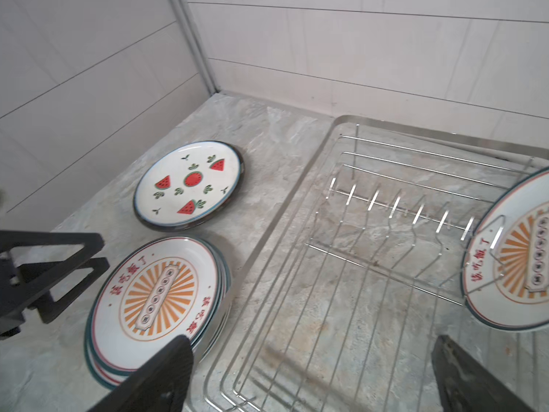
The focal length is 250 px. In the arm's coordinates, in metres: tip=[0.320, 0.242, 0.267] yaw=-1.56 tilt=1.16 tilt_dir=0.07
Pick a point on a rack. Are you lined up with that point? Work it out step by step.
Rack: pixel (351, 287)
Where the gripper would land, going straight down: (332, 401)
Error right in the picture ≈ 0.036 m
Error up in the picture ≈ 0.124 m
Picture right, in the arm's axes = (cos(yaw), sin(yaw)) = (cos(-1.56), sin(-1.56)) = (0.011, -1.000)
Picture up, in the arm's axes = (-sin(yaw), cos(yaw)) = (1.000, 0.011)
Move = error right · picture right + error up · picture up = 0.036 · (0.011, -1.000) + 0.124 · (1.000, 0.011) = (0.124, -0.035) m
New position = tip + move = (0.320, 0.242) + (0.124, -0.035) = (0.444, 0.207) m
Distance to move = √(0.124² + (-0.035)²) = 0.129 m
Lined up (within 0.02 m)? 0.129 ≥ 0.02, so no
